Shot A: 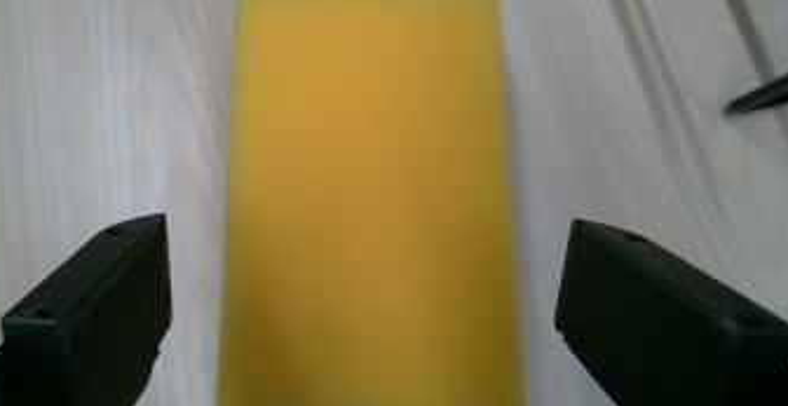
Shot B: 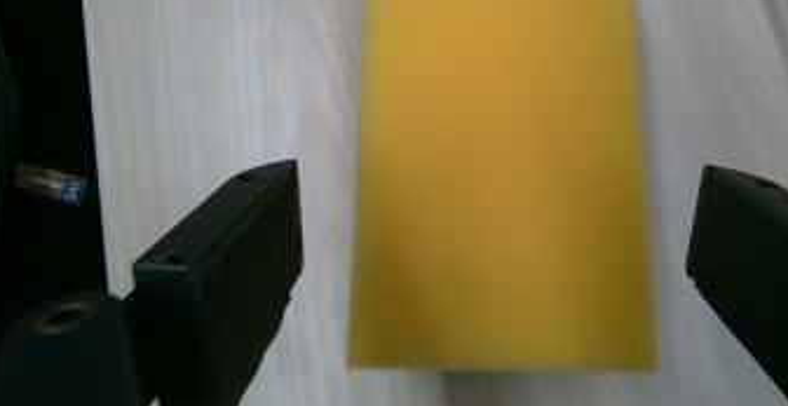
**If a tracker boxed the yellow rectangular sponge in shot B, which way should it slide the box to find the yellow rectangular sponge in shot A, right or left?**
left

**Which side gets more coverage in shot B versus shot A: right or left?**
left

